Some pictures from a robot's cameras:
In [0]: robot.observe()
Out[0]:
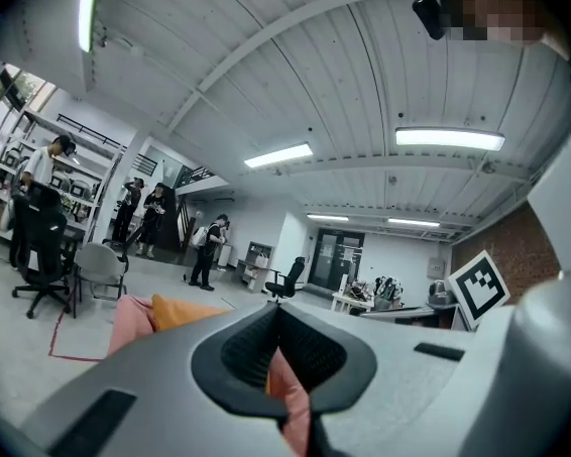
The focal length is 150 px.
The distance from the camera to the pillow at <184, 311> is 1.1 ft.
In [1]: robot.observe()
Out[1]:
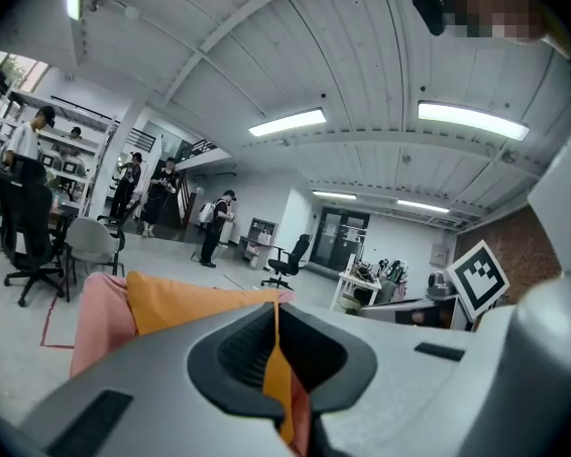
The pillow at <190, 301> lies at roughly 0.8 ft from the camera.
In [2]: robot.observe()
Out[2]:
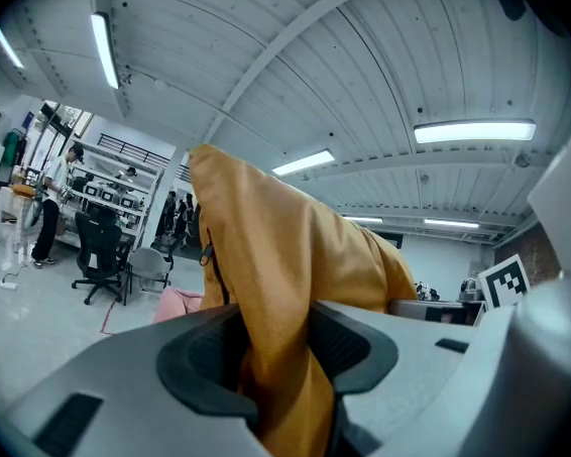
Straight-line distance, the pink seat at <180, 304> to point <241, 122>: 8.2 ft.
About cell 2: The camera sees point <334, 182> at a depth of 10.5 ft.
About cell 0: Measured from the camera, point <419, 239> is 13.9 ft away.
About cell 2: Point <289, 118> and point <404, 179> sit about 7.1 ft from each other.
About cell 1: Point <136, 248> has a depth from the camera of 7.0 ft.
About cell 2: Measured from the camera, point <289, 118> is 6.0 ft away.
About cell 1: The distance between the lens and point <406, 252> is 14.0 ft.
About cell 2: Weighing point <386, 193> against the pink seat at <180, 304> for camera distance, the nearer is the pink seat at <180, 304>.
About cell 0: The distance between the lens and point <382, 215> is 11.7 ft.
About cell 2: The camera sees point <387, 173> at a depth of 7.5 ft.
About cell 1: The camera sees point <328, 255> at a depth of 17.7 ft.
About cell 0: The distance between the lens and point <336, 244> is 18.0 ft.
